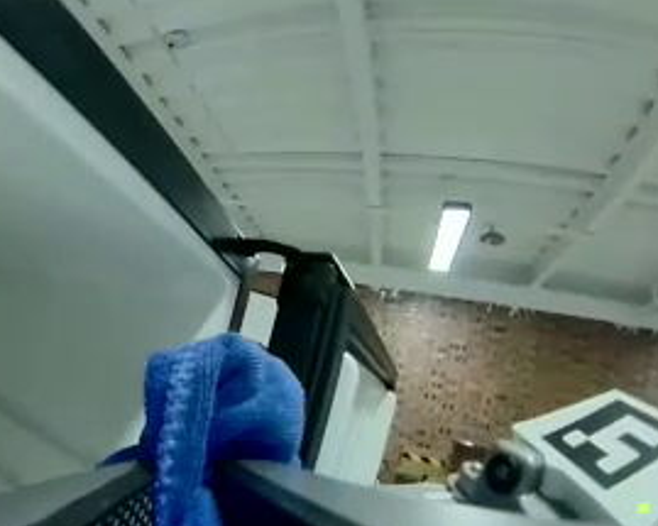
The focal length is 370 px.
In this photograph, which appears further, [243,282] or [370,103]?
[370,103]

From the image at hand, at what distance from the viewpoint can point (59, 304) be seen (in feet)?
0.614

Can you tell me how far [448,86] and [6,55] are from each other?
8.061 ft

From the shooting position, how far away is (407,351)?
3.922 meters

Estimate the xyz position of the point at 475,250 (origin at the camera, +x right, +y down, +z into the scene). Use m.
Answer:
(1.485, -0.125, 3.946)

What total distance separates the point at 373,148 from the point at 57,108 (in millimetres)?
2627

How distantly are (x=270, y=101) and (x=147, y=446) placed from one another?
2.638 m

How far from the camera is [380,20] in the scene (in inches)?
71.01

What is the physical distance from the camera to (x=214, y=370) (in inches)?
3.89

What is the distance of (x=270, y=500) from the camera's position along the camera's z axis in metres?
0.083

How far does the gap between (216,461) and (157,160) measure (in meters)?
0.096

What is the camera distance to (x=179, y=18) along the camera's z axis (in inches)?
70.05

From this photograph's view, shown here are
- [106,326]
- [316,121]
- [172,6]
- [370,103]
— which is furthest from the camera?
[316,121]

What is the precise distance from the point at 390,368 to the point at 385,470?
336.5 cm

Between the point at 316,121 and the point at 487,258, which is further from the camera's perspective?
the point at 487,258

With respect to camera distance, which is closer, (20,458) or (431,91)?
(20,458)

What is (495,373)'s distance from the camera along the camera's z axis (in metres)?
3.743

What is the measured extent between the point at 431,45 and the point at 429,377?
2.951 metres

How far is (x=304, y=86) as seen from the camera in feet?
7.508

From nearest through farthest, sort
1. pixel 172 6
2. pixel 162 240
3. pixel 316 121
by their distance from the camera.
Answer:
1. pixel 162 240
2. pixel 172 6
3. pixel 316 121

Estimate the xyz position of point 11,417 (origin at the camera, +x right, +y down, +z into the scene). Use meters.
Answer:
(-0.192, 0.102, 0.162)

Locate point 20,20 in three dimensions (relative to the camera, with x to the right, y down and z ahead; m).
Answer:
(-0.059, -0.054, 0.051)

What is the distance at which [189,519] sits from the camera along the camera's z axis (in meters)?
0.087
